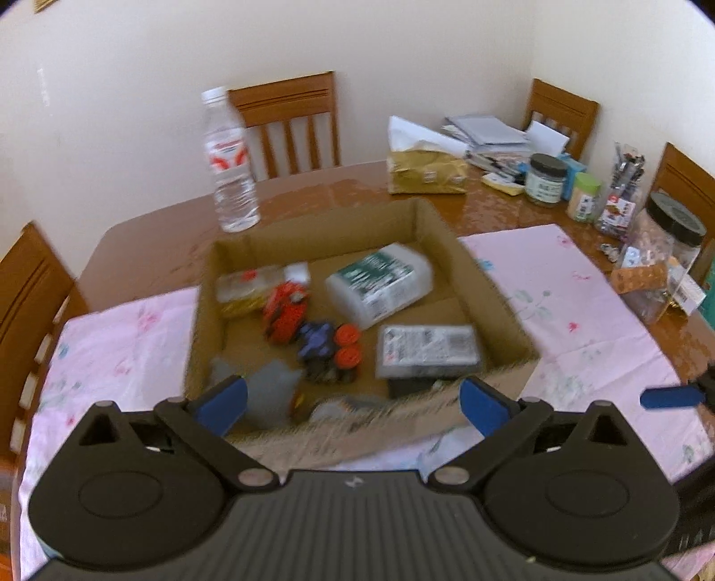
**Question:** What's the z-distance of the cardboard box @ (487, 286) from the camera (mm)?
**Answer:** Looks like 268 millimeters.

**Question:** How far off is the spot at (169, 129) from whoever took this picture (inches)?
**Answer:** Looks like 39.0 inches.

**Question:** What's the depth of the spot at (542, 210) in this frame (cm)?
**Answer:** Approximately 49.3 centimeters.

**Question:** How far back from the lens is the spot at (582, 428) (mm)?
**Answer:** Around 67 millimeters.

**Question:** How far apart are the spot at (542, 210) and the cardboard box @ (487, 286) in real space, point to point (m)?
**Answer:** 0.341 meters or so.

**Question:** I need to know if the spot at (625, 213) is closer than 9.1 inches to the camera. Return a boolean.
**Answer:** false

